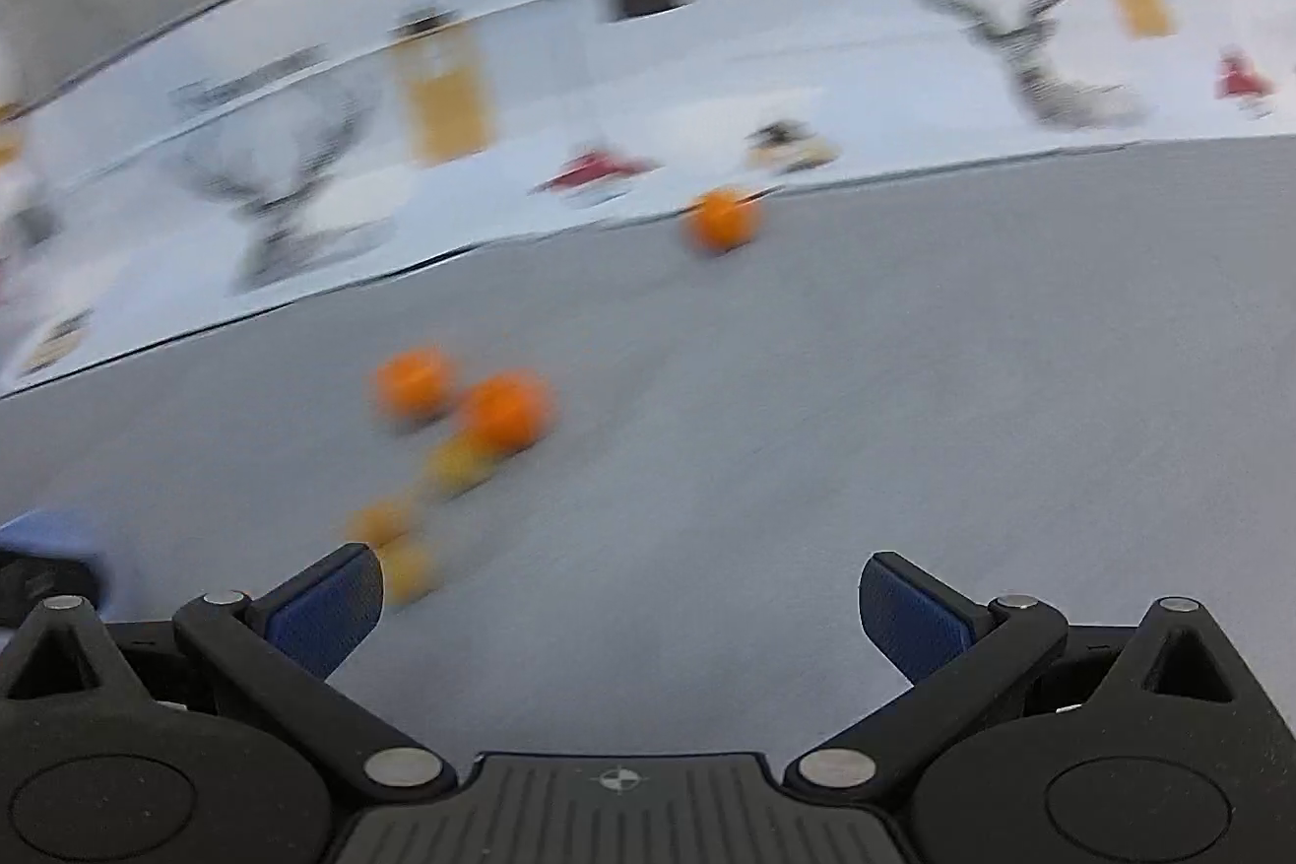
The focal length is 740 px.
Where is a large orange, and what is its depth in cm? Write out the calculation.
Position in the image: (413, 382)
Endpoints: (409, 351), (423, 420)
Apparent size = sqrt((423 - 409)^2 + (420 - 351)^2) = 70 px
Physical size: about 3.5 cm
Distance = focal length * physical size / apparent size = 740 * 3.5 / 70 = 37.0 cm
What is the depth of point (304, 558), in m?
0.318
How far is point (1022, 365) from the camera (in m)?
0.322
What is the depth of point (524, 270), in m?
0.436
